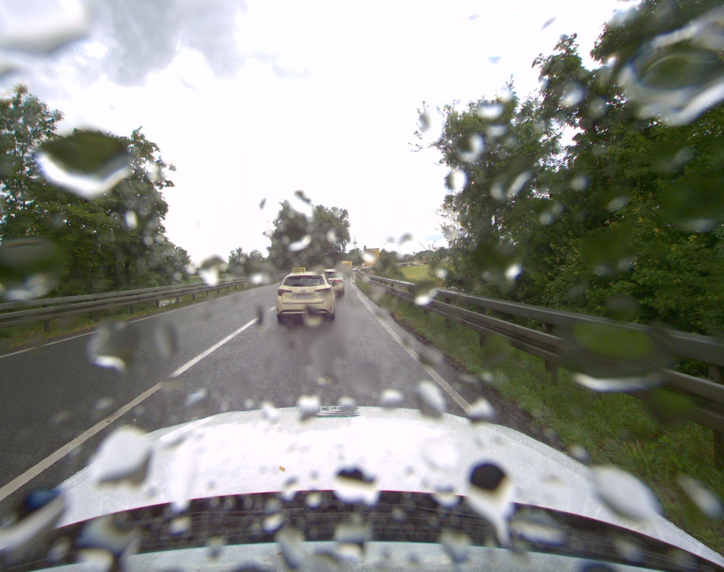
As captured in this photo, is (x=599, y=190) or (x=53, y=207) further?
(x=53, y=207)

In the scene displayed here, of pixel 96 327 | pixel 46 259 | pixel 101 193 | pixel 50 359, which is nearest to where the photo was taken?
pixel 50 359

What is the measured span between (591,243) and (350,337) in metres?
4.98

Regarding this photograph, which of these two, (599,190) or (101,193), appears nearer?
(599,190)

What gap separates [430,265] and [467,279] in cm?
140

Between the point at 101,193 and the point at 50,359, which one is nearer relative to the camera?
the point at 50,359

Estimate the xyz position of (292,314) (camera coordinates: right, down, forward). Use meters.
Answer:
(-1.99, 0.79, 10.12)

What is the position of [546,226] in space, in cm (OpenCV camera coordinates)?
(430, -141, 911)

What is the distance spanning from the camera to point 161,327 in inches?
377

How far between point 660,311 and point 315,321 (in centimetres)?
738

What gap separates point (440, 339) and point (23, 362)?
295 inches

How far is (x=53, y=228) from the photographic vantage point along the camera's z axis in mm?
12485

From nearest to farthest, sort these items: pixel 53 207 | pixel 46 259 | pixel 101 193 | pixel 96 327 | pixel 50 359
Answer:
pixel 50 359 → pixel 96 327 → pixel 53 207 → pixel 46 259 → pixel 101 193

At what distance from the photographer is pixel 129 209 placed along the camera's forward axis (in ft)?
56.0

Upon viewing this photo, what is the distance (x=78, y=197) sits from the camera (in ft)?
43.7

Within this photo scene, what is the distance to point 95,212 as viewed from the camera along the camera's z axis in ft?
47.1

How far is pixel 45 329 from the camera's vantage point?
8780 mm

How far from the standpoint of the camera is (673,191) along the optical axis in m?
6.16

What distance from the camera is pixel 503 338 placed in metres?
5.37

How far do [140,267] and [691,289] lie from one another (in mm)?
22790

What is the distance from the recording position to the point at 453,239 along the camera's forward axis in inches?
559

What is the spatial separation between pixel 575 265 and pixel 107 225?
1563 cm

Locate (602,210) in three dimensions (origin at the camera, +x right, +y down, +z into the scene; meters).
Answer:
(5.25, -1.67, 8.63)
